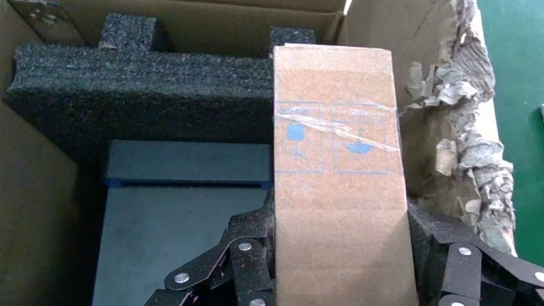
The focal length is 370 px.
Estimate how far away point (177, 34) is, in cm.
35.3
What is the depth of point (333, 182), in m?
0.144
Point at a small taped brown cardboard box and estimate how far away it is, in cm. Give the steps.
Pixel: (346, 296)
Edge pixels: (275, 210), (406, 201)
Span in pixels = √((406 - 275)² + (210 - 201)²) = 131 px
True span ≈ 5.1 cm
Distance from the camera = focal length · true span / span in pixels = 370 · 5.1 / 131 = 14.4 cm
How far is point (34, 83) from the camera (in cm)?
28.2
